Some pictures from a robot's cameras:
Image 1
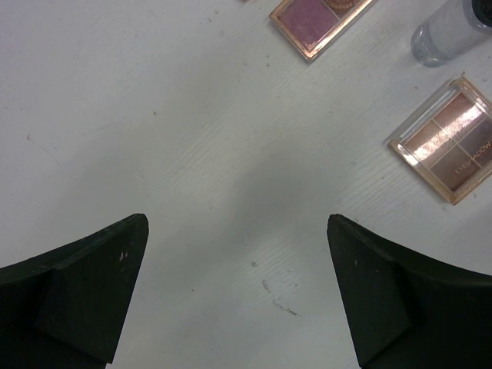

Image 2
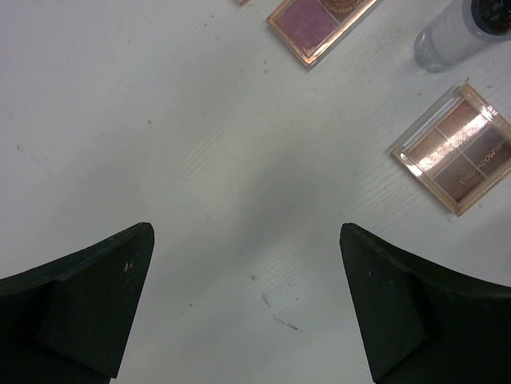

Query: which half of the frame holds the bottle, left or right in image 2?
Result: right
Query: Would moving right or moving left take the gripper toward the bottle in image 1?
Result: right
